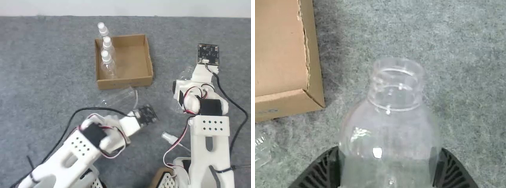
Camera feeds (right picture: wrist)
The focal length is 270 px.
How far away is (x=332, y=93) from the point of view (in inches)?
10.17

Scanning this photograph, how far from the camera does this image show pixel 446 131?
235 millimetres

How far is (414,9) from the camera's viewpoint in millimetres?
269

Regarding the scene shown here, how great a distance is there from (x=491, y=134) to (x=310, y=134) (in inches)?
6.49

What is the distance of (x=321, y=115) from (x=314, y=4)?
0.378ft

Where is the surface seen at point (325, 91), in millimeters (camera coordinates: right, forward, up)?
(-52, 259, 2)

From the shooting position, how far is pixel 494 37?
0.250 m

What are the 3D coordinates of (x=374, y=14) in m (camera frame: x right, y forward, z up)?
(-0.006, 0.274, 0.079)

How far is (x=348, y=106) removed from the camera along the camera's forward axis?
0.253 meters

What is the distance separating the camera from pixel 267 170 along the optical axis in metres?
0.251

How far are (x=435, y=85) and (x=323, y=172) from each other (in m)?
0.160

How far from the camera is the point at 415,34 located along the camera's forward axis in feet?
0.861

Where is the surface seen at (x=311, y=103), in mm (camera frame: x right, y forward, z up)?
(-58, 230, -8)

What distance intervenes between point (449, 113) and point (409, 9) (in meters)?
0.111

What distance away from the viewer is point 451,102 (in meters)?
0.240

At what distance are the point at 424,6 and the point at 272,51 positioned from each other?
0.156 meters

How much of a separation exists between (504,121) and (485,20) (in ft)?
0.323

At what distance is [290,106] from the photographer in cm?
22.8
